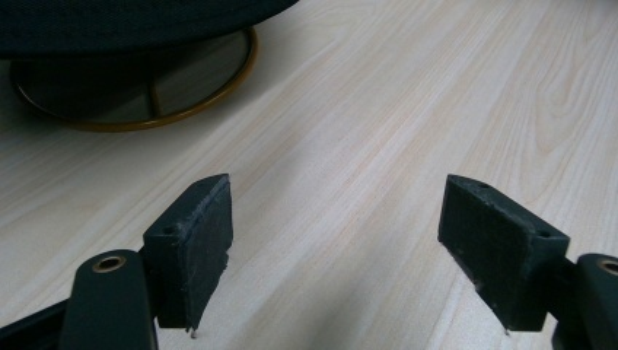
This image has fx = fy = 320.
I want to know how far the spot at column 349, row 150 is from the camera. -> 7.2 in.
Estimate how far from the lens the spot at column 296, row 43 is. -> Looks like 9.6 in.
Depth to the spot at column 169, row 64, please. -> The camera is 8.7 in from the spot at column 169, row 64.
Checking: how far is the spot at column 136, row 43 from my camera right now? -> Close to 4.2 in.
